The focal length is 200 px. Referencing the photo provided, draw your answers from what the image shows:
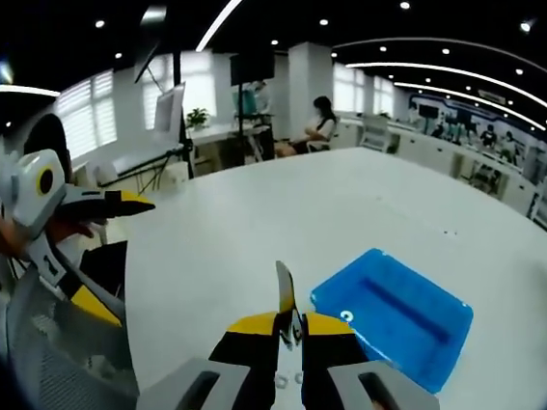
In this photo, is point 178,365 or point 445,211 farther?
point 445,211

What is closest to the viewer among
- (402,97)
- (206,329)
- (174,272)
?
(206,329)

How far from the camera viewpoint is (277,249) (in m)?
0.336

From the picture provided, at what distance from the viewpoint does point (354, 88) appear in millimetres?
4651

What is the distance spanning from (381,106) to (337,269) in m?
6.279

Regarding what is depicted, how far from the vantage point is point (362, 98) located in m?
4.842

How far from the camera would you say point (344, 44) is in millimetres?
3094

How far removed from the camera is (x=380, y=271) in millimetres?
233

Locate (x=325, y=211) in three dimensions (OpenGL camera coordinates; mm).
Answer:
(114, -15, -440)

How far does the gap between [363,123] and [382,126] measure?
12.95 inches

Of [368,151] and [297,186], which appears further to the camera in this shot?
[368,151]

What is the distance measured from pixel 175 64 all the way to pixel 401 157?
2.614 m

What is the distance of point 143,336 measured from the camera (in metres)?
0.182

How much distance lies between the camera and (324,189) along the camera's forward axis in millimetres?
548

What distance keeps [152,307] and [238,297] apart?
130 millimetres

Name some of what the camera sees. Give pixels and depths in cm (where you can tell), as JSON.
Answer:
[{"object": "tweezers", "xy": [285, 300]}, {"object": "washer", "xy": [344, 317]}, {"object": "container", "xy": [397, 317], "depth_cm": 19.0}]

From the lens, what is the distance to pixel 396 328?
178mm

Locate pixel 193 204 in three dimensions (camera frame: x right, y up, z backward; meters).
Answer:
(-0.208, 0.004, -0.504)
